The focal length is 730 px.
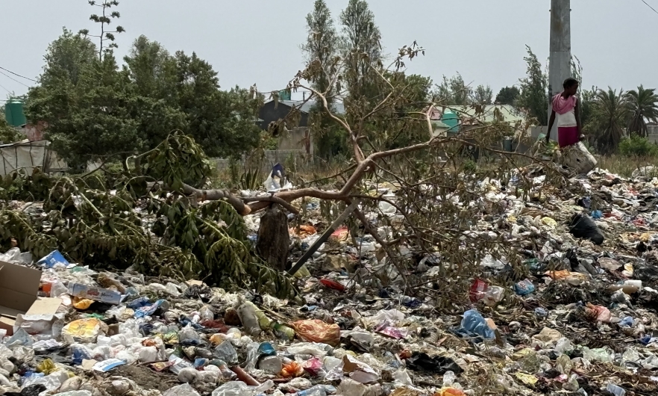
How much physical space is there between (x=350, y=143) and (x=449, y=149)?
101 cm

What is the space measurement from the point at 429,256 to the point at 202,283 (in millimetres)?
2270

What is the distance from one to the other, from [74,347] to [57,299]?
0.59 m

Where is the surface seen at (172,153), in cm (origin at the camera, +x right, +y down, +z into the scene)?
(-109, -31, 504)

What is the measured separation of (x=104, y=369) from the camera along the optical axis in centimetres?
281

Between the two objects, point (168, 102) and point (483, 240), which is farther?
point (168, 102)

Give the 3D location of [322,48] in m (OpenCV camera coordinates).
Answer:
(-0.06, -1.46, 7.09)

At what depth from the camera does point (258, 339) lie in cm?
357

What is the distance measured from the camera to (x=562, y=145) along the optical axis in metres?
8.73

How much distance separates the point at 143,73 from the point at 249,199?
13466mm

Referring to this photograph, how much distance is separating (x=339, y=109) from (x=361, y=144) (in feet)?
3.03

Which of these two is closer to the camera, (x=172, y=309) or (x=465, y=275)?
(x=172, y=309)

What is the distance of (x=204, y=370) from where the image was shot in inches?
118

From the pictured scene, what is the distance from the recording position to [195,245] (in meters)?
4.94

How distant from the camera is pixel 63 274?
13.1 feet

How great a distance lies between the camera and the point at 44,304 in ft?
11.1

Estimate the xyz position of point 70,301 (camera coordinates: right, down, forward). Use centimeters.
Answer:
(-128, 51, 358)

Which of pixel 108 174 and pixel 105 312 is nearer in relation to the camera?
pixel 105 312

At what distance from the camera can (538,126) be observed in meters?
5.81

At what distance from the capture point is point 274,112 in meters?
26.8

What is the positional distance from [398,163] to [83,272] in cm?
282

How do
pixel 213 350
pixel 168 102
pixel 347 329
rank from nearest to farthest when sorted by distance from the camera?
1. pixel 213 350
2. pixel 347 329
3. pixel 168 102

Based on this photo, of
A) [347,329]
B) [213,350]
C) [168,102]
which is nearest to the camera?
[213,350]
